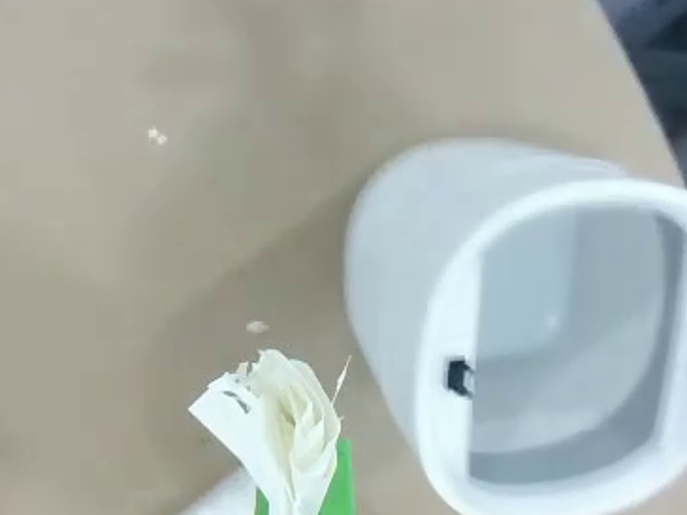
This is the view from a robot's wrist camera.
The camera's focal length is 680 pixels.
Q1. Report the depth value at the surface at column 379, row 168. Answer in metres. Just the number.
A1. 0.333

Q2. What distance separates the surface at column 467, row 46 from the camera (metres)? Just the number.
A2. 0.324

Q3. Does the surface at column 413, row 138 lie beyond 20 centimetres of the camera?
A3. yes

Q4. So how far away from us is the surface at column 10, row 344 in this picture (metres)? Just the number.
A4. 0.321

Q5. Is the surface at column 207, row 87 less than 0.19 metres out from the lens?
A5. no

